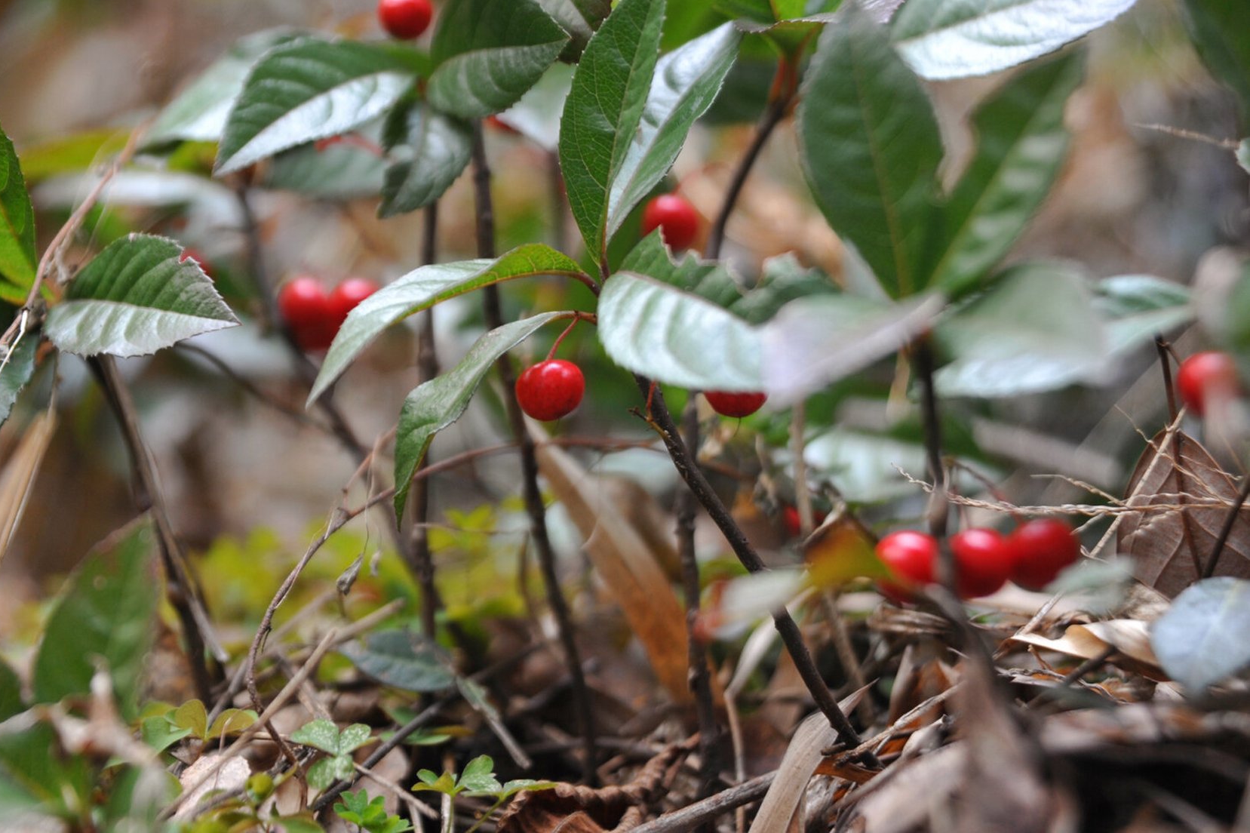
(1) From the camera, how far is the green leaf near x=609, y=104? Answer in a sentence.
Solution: In this image, the depth of the green leaf near x=609, y=104 is roughly 14.0 centimetres.
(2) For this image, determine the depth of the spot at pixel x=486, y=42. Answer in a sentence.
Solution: The range from the camera to the spot at pixel x=486, y=42 is 16.5 centimetres.
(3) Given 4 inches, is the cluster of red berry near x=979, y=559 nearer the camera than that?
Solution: no
